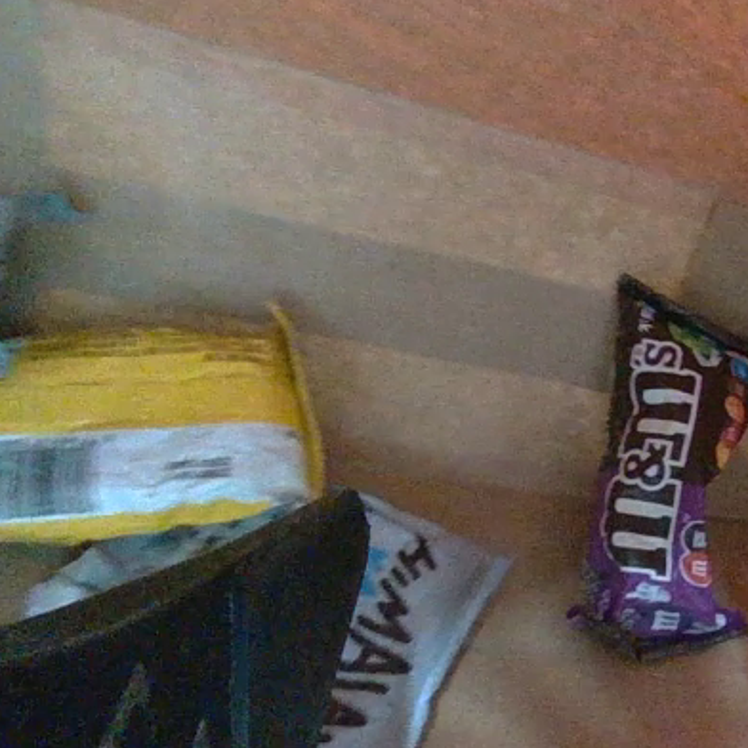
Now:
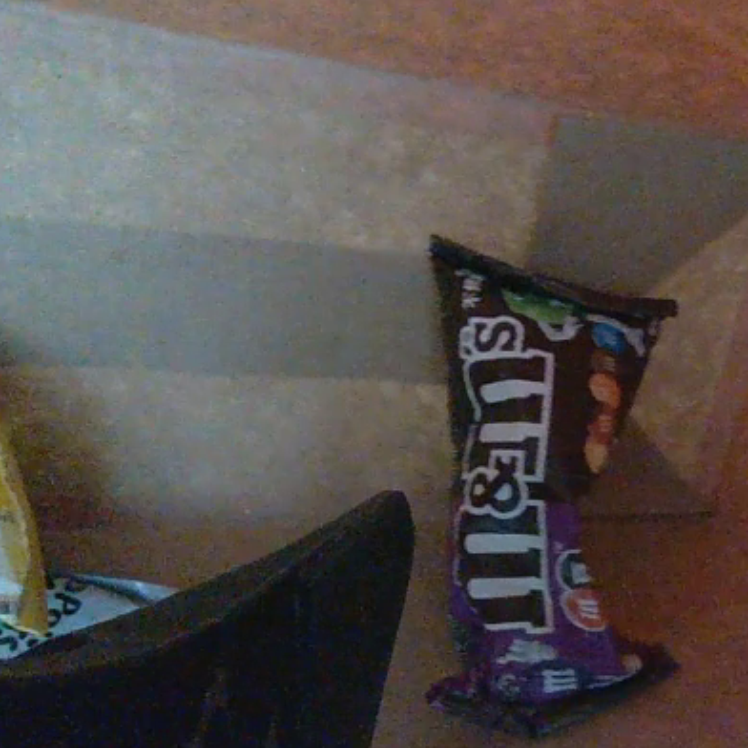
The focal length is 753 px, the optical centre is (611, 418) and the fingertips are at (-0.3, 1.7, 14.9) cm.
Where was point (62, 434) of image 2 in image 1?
[326, 384]
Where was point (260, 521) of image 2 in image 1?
[446, 472]
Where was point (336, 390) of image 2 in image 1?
[519, 382]
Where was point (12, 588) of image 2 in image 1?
[301, 486]
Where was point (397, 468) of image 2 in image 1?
[549, 449]
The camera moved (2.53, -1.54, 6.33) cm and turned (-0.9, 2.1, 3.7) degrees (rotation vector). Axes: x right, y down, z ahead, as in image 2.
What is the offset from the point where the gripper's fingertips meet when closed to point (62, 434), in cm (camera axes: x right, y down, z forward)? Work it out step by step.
Match in image 1: (326, 384)
Lens distortion: small
Corrected for the turn = (326, 384) rotated by (0.9, -2.1, -3.7) degrees = (292, 391)
Disparity in x = 292 - 62 = 230 px
Pixels from centre = 292 - 611 = -319 px
Depth = (focal length × move right - pixels from centre × move ahead) / disparity = (753 × 2.53 - (-319) × 6.33) / 230 = (1905.09 - (-2019.27)) / 230 = 3924.36 / 230 = 17.1 cm
Right of the camera ≈ -12.7 cm
Down from the camera ≈ 0.4 cm
Offset = (right, down, depth) - fingertips = (-12.7, 0.4, 17.1) - (-0.3, 1.7, 14.9) = (-12.4, -1.3, 2.2) cm
Between the fingers? no
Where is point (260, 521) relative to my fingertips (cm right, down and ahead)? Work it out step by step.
Match in image 1: (446, 472)
Lens distortion: small
Corrected for the turn = (446, 472) rotated by (0.9, -2.1, -3.7) degrees = (421, 472)
Disparity in x = 421 - 260 = 161 px
Pixels from centre = 421 - 611 = -190 px
Depth = (focal length × move right - pixels from centre × move ahead) / disparity = (753 × 2.53 - (-190) × 6.33) / 161 = (1905.09 - (-1202.7)) / 161 = 3107.79 / 161 = 19.3 cm
Right of the camera = (x - centre x) × depth / focal length = (260 - 611) × 19.3 / 753 = -9.0 cm
Down from the camera = (y - centre y) × depth / focal length = (521 - 418) × 19.3 / 753 = 2.6 cm
Offset = (right, down, depth) - fingertips = (-9.0, 2.6, 19.3) - (-0.3, 1.7, 14.9) = (-8.7, 0.9, 4.4) cm
Between the fingers? no
